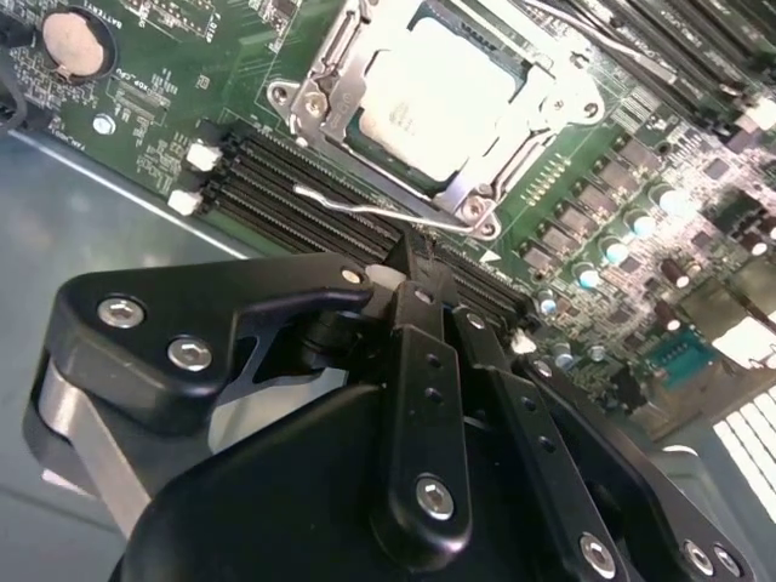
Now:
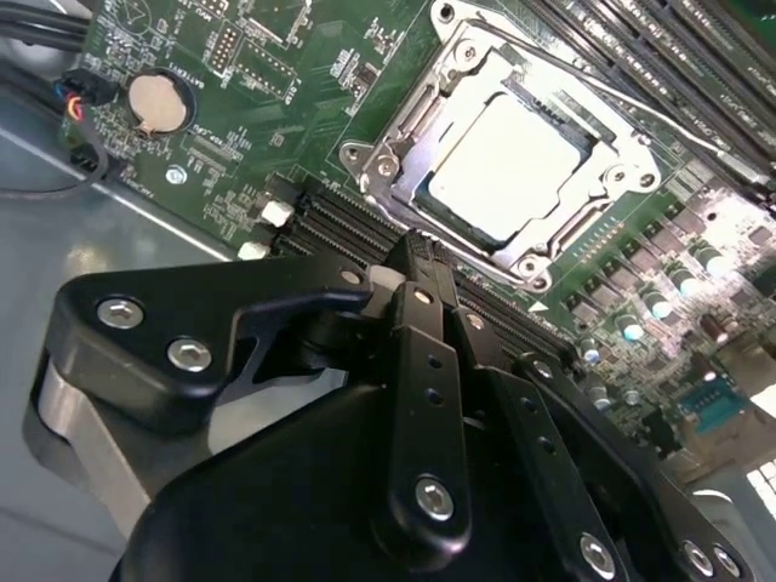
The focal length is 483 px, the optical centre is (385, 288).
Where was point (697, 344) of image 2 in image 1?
[661, 293]
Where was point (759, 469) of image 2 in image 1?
[726, 420]
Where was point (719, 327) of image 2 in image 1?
[681, 272]
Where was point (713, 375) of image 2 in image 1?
[676, 323]
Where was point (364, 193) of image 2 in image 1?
[294, 135]
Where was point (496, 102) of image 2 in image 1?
[420, 26]
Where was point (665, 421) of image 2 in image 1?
[632, 377]
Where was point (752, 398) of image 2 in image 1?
[716, 344]
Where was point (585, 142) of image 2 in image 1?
[519, 69]
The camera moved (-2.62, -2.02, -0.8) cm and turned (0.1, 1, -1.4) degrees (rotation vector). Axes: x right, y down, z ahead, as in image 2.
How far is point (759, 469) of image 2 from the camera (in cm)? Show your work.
Same point in image 1: (726, 420)
Lens distortion: small
Without the rotation = (726, 420) rotated by (-0.1, -1, 1.4) degrees = (710, 427)
Disparity in x = 710 − 759 = -49 px
Pixels from centre = 710 − 385 = 325 px
Depth = (focal length × move right − pixels from centre × move ahead) / disparity = (483 × (-2.62) − 325 × (-0.8)) / (-49) = (-1265.46 − (-260)) / (-49) = -1005.46 / (-49) = 20.5 cm
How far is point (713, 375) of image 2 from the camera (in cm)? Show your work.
Same point in image 1: (676, 323)
Lens distortion: small
Without the rotation = (676, 323) rotated by (-0.1, -1, 1.4) degrees = (664, 330)
Disparity in x = 664 − 713 = -49 px
Pixels from centre = 664 − 385 = 279 px
Depth = (focal length × move right − pixels from centre × move ahead) / disparity = (483 × (-2.62) − 279 × (-0.8)) / (-49) = (-1265.46 − (-223.2)) / (-49) = -1042.26 / (-49) = 21.3 cm
